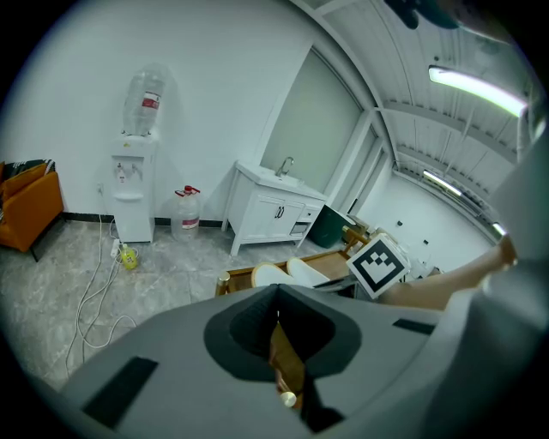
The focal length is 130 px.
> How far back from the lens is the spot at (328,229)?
6.2 feet.
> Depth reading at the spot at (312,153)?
5.5 feet.
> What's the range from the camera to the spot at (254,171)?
3.2 feet.
